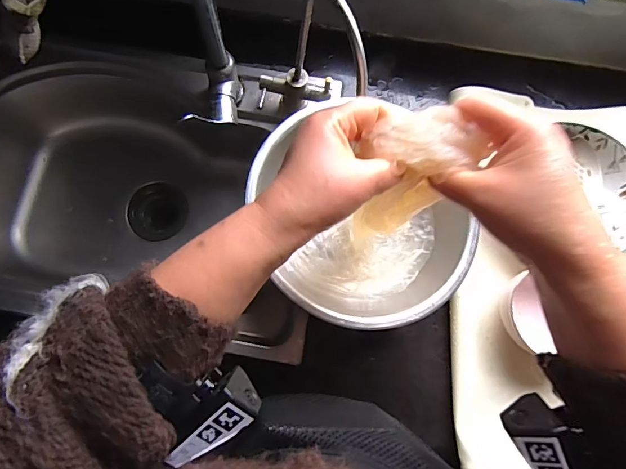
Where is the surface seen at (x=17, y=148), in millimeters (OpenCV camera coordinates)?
(-496, -143, 600)

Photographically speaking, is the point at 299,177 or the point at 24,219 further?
the point at 24,219

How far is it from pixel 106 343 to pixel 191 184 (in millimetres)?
565

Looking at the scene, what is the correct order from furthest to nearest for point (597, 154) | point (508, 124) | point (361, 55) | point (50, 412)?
point (597, 154)
point (361, 55)
point (508, 124)
point (50, 412)

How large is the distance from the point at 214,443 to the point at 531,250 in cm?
22.5

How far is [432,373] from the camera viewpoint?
1.799 ft

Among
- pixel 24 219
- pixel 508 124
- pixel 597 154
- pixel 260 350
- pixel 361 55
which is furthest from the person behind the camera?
pixel 24 219

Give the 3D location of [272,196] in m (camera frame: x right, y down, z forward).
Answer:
(-0.026, -0.024, 0.243)

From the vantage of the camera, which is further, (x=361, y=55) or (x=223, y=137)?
(x=223, y=137)

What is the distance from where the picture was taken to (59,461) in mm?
197

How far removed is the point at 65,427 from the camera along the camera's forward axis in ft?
0.670

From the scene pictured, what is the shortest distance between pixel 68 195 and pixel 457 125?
0.684m

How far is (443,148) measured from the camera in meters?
0.251

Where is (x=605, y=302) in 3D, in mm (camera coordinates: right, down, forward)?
(150, 34, 229)

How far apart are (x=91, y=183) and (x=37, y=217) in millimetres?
106

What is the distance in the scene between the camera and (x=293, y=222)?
24.0 cm

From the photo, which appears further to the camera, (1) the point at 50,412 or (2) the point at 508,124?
(2) the point at 508,124

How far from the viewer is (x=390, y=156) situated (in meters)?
0.255

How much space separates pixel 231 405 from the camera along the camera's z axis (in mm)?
253

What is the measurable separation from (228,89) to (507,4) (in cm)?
41.1

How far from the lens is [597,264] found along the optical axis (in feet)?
0.742

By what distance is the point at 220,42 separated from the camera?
0.453 meters

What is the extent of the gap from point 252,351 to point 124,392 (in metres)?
0.297
